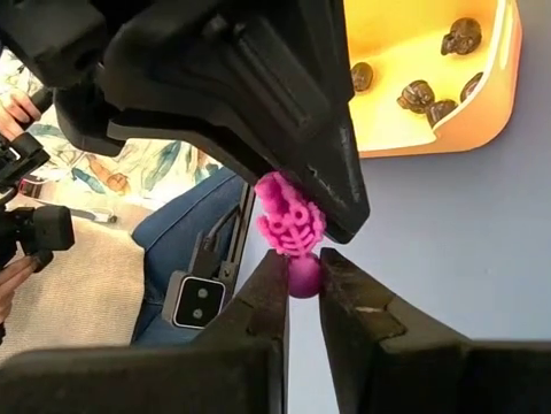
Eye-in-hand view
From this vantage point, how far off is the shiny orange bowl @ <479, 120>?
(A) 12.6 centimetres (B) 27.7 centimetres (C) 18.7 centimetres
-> (C)
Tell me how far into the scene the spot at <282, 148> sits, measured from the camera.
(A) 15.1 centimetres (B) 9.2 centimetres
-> (B)
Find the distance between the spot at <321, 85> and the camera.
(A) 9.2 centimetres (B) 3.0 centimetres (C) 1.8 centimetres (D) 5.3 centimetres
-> (A)
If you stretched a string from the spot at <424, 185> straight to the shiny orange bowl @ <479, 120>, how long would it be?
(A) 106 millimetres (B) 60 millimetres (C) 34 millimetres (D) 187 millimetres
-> (B)
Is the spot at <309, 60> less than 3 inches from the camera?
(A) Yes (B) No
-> (B)
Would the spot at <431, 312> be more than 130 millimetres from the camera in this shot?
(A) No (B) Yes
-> (B)
